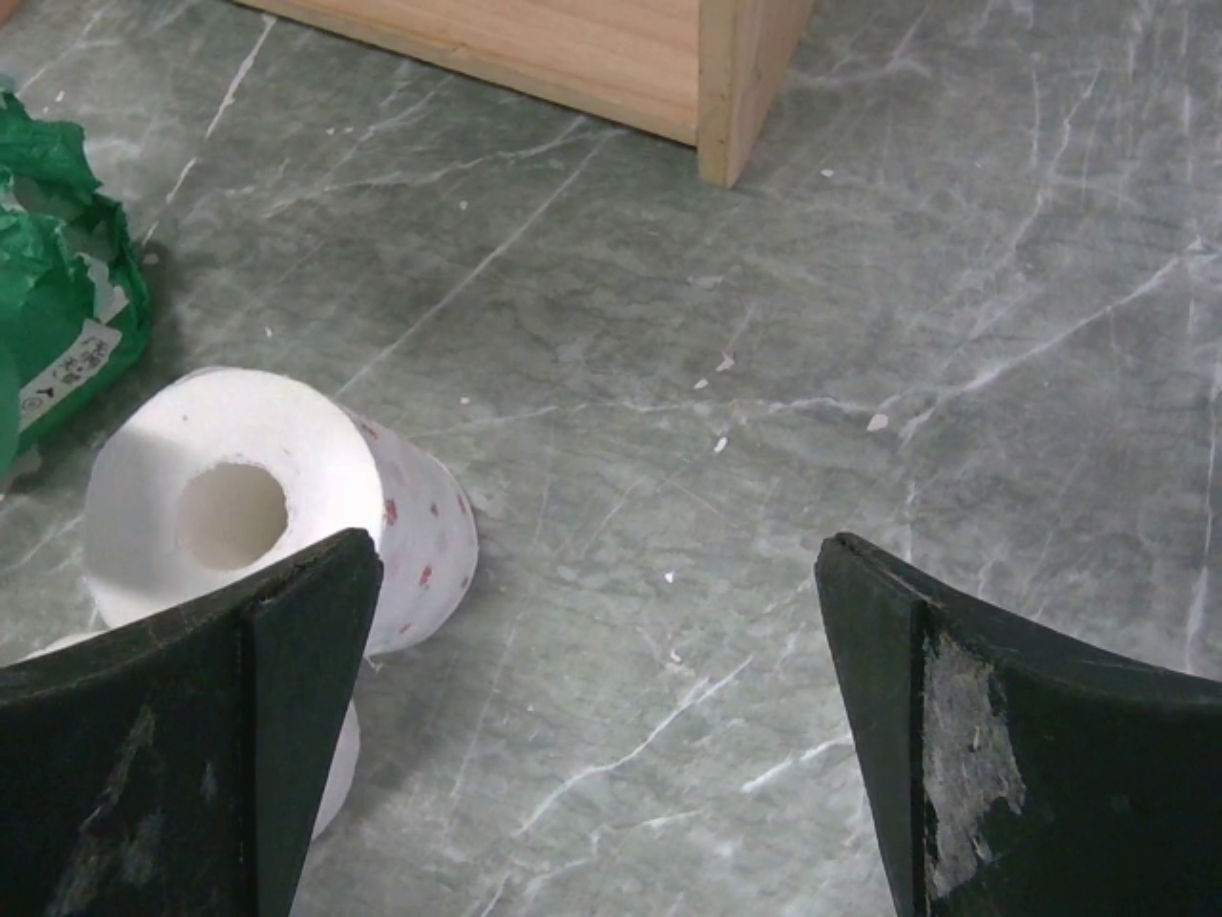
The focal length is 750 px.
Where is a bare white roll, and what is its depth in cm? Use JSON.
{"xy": [239, 467], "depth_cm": 26.0}
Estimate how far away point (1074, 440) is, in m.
0.35
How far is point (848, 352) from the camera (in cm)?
36.5
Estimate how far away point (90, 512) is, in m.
0.26
